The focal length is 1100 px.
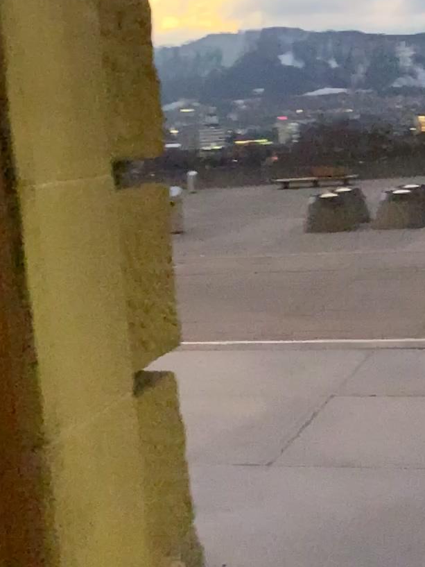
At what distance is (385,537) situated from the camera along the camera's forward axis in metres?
4.07

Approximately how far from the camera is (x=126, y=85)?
2631 mm

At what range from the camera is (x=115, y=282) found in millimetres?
2548

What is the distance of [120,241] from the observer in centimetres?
258

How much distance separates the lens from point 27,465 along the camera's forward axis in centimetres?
207

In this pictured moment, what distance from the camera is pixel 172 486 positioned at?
2949 mm

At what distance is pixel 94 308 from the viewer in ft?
7.97

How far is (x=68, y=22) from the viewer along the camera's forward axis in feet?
7.58

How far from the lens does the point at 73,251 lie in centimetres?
233
